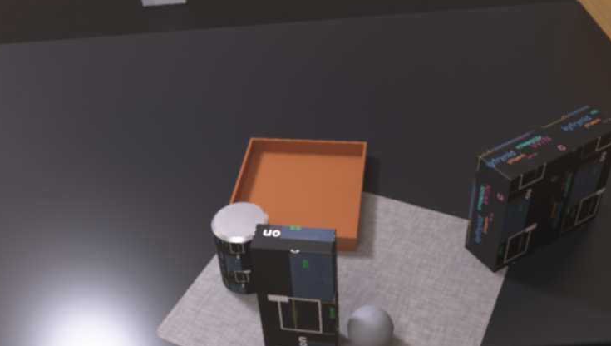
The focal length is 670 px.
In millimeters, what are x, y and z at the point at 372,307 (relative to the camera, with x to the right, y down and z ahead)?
(81, 163, 817)

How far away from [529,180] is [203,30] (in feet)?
2.990

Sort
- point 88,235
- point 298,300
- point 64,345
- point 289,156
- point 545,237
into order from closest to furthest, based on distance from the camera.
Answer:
point 298,300 → point 64,345 → point 545,237 → point 88,235 → point 289,156

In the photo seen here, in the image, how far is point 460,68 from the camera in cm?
132.8

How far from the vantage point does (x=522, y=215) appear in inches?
34.30

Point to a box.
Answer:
[297,288]

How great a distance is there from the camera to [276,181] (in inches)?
42.80

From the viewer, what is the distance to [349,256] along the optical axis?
956 millimetres

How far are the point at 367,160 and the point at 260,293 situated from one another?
0.417 meters

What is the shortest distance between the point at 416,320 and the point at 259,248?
0.263 m

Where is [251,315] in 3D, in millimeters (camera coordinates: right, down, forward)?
(-71, 188, 883)

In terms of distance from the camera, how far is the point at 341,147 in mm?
1122

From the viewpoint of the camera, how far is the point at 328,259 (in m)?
0.716

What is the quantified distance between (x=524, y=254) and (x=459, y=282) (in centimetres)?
10.4

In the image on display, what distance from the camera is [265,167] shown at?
111.7 centimetres

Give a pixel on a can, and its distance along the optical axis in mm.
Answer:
[236,244], 843 mm

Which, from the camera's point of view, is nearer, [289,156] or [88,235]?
[88,235]

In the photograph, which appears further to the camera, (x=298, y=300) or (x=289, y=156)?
(x=289, y=156)

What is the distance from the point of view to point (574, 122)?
894 millimetres

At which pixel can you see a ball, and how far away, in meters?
[370,328], 0.795 meters
